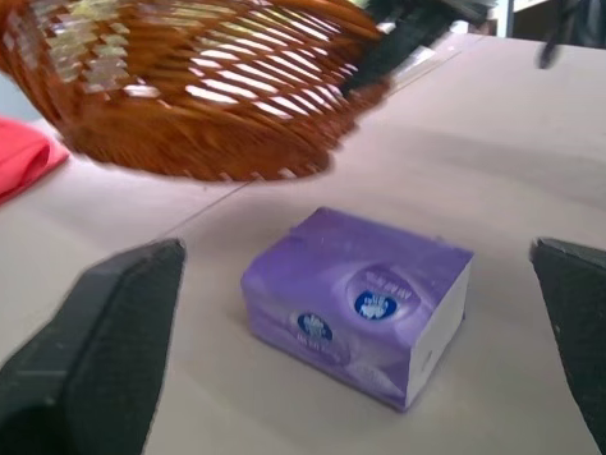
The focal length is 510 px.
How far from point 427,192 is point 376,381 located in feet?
0.710

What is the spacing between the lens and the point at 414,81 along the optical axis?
2.159 feet

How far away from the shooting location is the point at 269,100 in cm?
28.7

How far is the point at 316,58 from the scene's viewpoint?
0.945 feet

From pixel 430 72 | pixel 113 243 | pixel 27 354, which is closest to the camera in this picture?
pixel 27 354

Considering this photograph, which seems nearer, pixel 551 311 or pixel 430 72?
pixel 551 311

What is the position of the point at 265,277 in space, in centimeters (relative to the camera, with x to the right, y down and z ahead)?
(-2.1, 2.9, 28.7)

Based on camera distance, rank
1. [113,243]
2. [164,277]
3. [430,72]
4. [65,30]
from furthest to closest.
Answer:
1. [430,72]
2. [113,243]
3. [65,30]
4. [164,277]

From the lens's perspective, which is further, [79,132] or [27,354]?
[79,132]

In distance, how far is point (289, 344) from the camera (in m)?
0.294

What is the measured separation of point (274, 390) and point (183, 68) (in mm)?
182

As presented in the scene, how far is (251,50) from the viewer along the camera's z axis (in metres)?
0.271

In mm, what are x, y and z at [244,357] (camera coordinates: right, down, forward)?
(-35, 77, 300)

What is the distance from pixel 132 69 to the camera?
0.268m

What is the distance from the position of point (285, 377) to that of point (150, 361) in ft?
0.710

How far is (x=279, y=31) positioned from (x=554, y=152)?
1.068 ft

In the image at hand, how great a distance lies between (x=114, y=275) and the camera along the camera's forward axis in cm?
7.4

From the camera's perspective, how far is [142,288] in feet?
0.256

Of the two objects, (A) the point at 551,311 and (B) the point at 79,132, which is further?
(B) the point at 79,132

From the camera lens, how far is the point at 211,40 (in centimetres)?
26.3

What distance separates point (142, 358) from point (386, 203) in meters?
0.361

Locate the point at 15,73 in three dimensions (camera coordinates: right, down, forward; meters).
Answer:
(-0.165, -0.089, 0.288)

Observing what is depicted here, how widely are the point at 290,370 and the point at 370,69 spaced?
18.1cm
